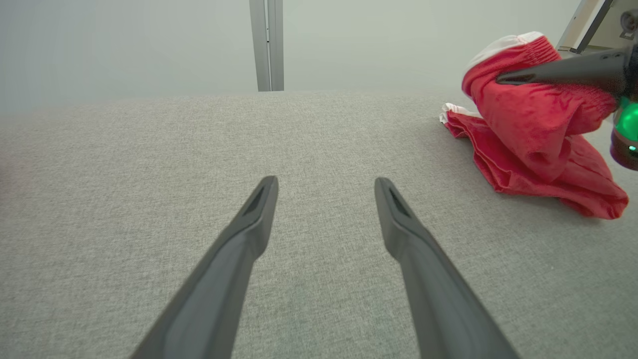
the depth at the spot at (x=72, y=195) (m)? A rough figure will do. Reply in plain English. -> The camera is separated from the spot at (x=72, y=195) by 0.19 m.
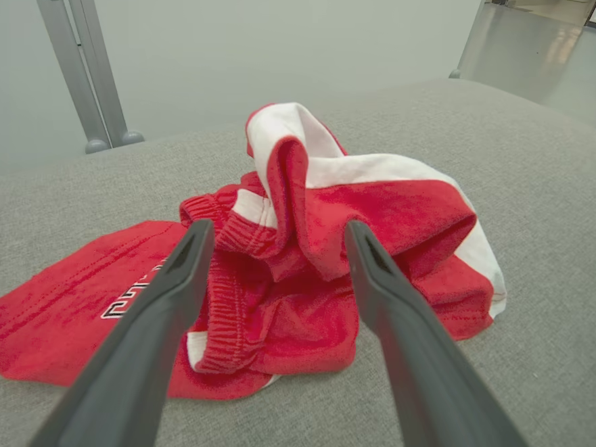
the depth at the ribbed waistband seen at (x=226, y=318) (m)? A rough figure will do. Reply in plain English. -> The camera is separated from the ribbed waistband seen at (x=226, y=318) by 0.15 m.
